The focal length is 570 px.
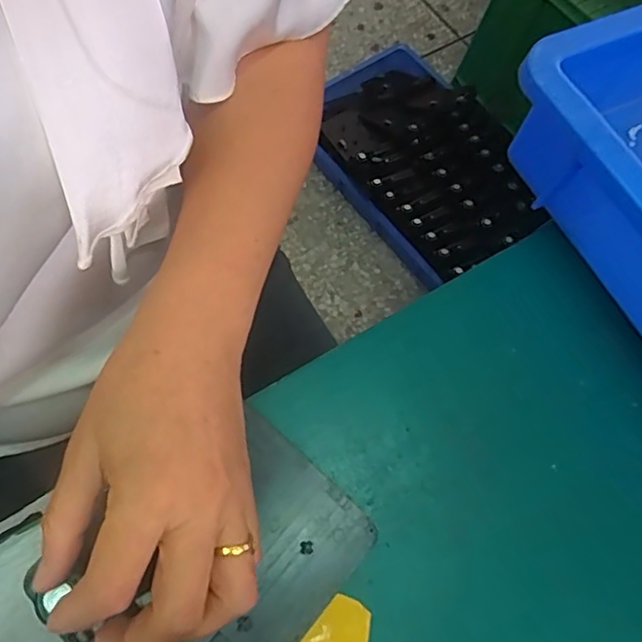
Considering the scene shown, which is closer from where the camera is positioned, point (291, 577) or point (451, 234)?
point (291, 577)

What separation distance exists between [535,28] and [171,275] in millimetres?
1159

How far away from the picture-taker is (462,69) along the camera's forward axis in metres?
1.385

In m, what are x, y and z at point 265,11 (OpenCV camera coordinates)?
(-0.029, -0.159, 0.281)

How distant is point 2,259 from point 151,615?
0.152 meters

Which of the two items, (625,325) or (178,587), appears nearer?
(178,587)

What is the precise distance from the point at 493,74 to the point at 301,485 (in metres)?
1.219

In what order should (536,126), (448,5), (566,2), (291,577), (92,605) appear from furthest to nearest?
1. (448,5)
2. (566,2)
3. (536,126)
4. (291,577)
5. (92,605)

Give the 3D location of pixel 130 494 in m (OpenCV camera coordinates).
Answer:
(-0.072, 0.064, 0.210)

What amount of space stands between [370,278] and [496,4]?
655 mm

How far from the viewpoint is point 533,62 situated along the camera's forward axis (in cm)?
32.2

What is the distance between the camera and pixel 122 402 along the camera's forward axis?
229mm

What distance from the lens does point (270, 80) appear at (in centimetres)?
31.1

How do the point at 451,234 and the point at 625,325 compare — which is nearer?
the point at 625,325

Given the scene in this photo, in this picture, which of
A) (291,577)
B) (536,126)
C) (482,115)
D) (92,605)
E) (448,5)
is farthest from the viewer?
(448,5)

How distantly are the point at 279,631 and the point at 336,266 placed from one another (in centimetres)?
95.0

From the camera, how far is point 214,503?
0.741 feet

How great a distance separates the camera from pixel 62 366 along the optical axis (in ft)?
1.168

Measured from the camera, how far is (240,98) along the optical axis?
30.5cm

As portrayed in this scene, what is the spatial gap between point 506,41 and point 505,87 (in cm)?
9.5

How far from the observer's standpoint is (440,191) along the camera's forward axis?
3.832 feet

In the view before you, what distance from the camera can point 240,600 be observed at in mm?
235

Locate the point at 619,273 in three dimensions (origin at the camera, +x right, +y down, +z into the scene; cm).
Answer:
(16.1, -2.8, 33.8)
